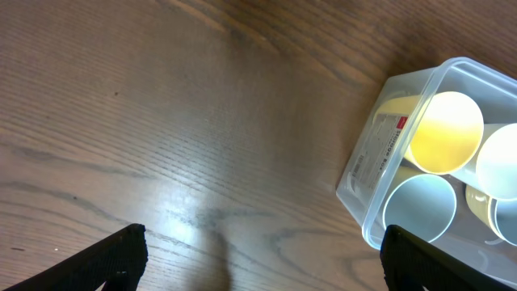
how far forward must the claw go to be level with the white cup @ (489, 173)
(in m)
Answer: 0.145 m.
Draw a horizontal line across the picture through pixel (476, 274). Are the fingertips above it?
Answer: Yes.
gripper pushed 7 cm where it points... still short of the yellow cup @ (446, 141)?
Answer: Yes.
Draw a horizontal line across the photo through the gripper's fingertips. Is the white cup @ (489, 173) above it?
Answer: Yes.
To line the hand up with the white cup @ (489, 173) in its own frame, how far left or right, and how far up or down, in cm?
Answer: Right 22.3 cm, down 6.2 cm.
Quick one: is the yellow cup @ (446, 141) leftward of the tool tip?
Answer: No.
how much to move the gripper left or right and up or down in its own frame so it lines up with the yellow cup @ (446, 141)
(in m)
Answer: Right 0.185 m, down 0.037 m.
